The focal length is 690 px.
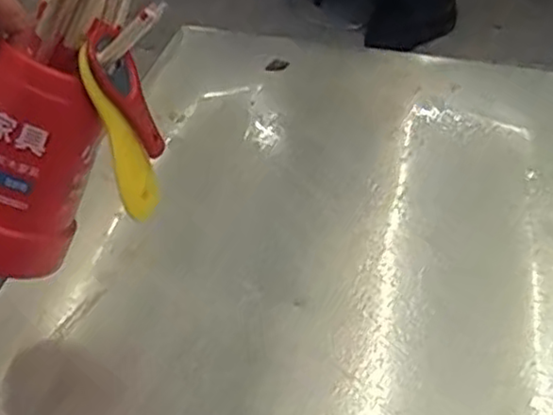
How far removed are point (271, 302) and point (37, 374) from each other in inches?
7.85

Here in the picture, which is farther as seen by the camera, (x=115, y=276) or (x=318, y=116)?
(x=318, y=116)

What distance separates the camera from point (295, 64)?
863 millimetres

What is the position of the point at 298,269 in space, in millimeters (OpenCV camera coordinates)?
(20, 56, 627)

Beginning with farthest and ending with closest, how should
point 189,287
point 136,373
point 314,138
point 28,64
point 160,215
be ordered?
1. point 314,138
2. point 160,215
3. point 189,287
4. point 136,373
5. point 28,64

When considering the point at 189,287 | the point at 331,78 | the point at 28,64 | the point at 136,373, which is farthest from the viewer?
the point at 331,78

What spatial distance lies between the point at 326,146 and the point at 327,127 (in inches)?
1.40

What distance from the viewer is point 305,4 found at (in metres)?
2.364

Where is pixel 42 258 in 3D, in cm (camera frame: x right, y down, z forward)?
(-16.0, 3.5, 47.2)

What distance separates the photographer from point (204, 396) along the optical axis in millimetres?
524

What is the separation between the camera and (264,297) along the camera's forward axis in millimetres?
597

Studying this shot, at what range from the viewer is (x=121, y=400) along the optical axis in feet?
1.734

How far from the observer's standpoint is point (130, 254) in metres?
0.653

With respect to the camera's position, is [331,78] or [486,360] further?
[331,78]

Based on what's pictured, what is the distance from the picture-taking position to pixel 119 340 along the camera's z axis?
57.4 centimetres

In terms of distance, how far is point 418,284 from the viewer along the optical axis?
0.620 meters

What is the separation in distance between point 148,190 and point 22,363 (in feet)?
0.669

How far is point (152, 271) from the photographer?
63.3 centimetres

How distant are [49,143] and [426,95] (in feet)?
1.755

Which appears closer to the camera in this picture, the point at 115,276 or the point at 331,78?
the point at 115,276

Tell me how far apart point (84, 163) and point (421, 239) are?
0.335 m

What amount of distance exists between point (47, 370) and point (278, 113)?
0.406 metres

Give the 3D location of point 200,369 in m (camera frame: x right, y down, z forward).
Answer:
(-0.060, 0.127, 0.541)
